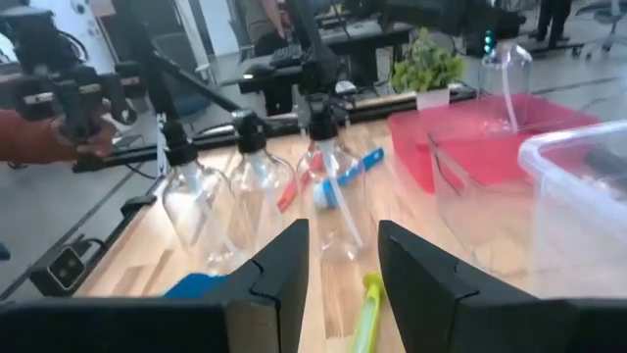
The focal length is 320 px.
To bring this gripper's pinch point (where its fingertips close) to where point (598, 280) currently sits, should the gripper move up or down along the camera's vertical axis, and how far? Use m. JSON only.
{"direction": "down", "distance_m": 0.055}

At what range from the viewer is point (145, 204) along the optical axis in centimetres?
51.6

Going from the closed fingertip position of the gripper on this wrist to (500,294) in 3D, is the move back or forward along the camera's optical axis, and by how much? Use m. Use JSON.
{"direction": "back", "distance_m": 0.051}

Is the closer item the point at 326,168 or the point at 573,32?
the point at 326,168

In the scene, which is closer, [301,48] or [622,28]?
[301,48]

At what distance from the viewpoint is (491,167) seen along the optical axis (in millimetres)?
468

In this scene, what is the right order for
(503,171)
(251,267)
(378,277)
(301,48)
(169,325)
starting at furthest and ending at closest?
(301,48)
(503,171)
(378,277)
(251,267)
(169,325)

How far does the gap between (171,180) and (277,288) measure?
0.962 ft

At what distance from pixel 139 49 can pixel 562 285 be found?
77.4 centimetres

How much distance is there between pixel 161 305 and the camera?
1.35 inches

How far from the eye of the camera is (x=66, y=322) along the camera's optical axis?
35 millimetres

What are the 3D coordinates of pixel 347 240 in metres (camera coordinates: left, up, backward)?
(-0.043, -0.075, -0.376)

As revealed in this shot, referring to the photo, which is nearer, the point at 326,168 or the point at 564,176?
the point at 564,176

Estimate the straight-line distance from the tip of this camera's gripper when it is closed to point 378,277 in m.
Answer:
0.236

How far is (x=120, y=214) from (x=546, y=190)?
1.736 feet

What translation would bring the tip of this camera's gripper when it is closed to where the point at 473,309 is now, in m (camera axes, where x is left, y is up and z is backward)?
(-0.017, -0.004, 0.056)

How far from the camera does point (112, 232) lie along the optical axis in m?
0.442

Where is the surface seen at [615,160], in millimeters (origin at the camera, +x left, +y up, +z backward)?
(-245, 14, -251)

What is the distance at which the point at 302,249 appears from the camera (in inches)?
3.25

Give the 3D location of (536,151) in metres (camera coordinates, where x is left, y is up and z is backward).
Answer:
(-0.174, 0.020, -0.241)

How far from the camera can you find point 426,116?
0.600 meters

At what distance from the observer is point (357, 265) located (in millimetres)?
350

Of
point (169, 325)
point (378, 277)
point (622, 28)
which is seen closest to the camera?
point (169, 325)

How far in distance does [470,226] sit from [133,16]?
0.707m

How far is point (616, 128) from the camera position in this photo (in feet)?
0.797

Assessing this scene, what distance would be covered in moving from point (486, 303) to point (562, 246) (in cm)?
25.1

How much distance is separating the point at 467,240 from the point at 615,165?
0.156 metres
